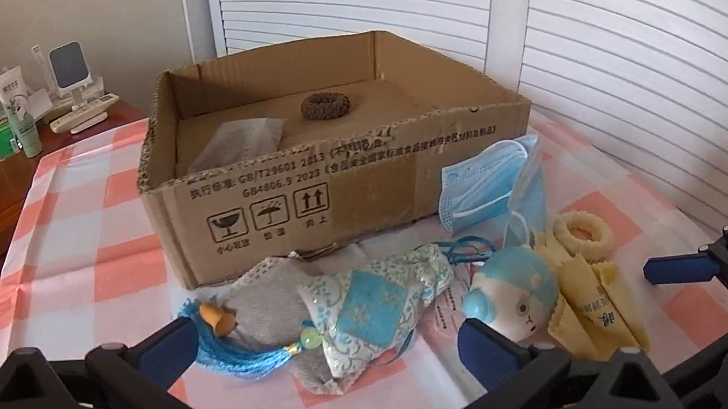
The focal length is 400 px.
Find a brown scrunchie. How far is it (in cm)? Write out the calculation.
Position in the image: (322, 105)
Opposite edges: (301, 105), (349, 105)
Size in pixels = 349 - 301 = 48 px
Real size ≈ 4.6 cm
Distance from the camera = focal length × real size / size in pixels = 400 × 4.6 / 48 = 38.3 cm
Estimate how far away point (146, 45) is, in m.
0.848
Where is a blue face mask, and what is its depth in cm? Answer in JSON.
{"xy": [477, 184], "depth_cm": 24.3}
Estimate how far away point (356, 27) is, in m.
0.634
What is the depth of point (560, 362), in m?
0.078
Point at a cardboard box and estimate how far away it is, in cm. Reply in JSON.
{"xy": [355, 175], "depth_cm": 22.3}
